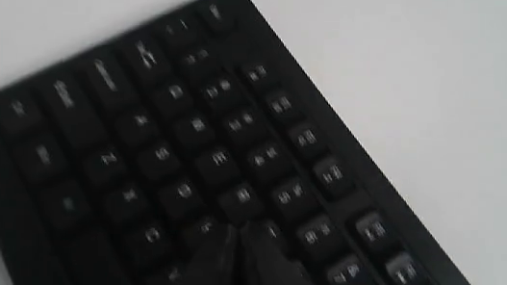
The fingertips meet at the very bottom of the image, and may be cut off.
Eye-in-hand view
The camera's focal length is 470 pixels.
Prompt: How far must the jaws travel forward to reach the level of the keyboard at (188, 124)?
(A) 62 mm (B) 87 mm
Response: (B) 87 mm

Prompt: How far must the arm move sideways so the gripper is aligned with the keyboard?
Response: Left by 18 mm

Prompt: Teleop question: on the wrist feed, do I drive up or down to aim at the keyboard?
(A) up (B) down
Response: (A) up

